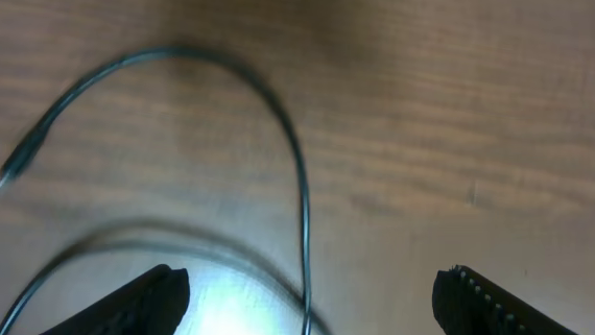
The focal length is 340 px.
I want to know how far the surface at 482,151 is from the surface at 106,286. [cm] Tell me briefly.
~24.4 centimetres
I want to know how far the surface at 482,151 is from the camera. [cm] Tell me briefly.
That's 22.6 centimetres.
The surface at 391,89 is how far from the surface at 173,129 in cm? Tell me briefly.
~12.9 centimetres
